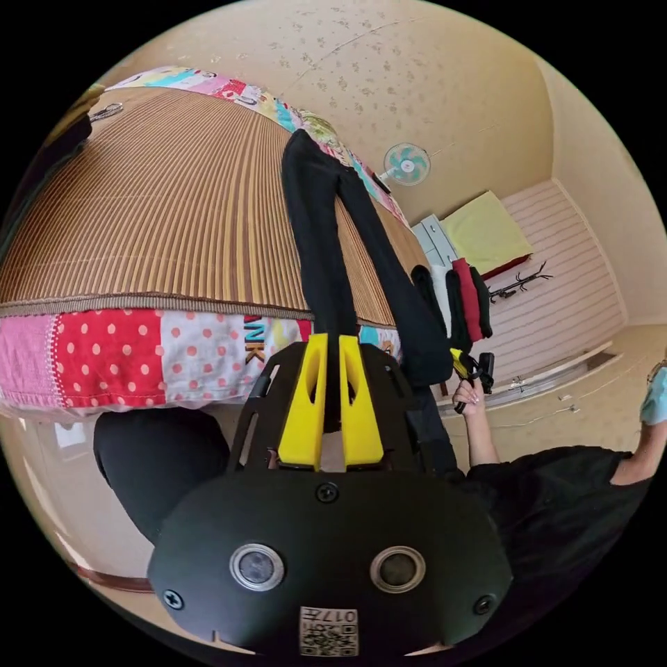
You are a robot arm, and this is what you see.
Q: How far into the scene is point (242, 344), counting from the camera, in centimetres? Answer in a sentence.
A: I'd say 21.7 centimetres.
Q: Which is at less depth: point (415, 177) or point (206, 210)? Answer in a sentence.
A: Point (206, 210) is closest.
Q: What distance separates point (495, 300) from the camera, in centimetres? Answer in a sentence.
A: The camera is 203.6 centimetres from point (495, 300).
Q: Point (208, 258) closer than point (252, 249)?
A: Yes.
